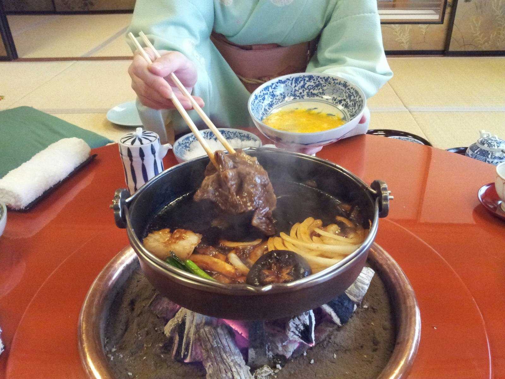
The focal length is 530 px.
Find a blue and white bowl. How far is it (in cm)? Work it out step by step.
Pixel: (308, 98)
Opposite edges: (248, 107), (365, 104)
Apparent span = √((365 − 248)² + (107 − 104)²) = 117 px
True span ≈ 15.7 cm
Distance from the camera = focal length × true span ÷ apparent span = 530 × 15.7 ÷ 117 = 71.1 cm
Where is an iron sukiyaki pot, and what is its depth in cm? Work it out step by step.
Pixel: (251, 253)
Opposite edges: (132, 245), (376, 229)
Apparent span = √((376 − 132)² + (245 − 229)²) = 245 px
True span ≈ 25.0 cm
Distance from the camera = focal length × true span ÷ apparent span = 530 × 25.0 ÷ 245 = 54.1 cm
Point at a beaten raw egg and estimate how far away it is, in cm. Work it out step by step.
Pixel: (303, 120)
Opposite edges: (262, 120), (344, 121)
Apparent span = √((344 − 262)² + (121 − 120)²) = 82 px
True span ≈ 10.6 cm
Distance from the camera = focal length × true span ÷ apparent span = 530 × 10.6 ÷ 82 = 68.5 cm
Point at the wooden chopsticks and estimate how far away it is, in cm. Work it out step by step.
Pixel: (181, 108)
Opposite edges: (130, 32), (218, 168)
Apparent span = √((218 − 130)² + (168 − 32)²) = 162 px
True span ≈ 18.0 cm
Distance from the camera = focal length × true span ÷ apparent span = 530 × 18.0 ÷ 162 = 58.9 cm
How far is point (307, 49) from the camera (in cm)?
91.1
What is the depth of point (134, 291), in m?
0.603
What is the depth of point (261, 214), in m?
0.548
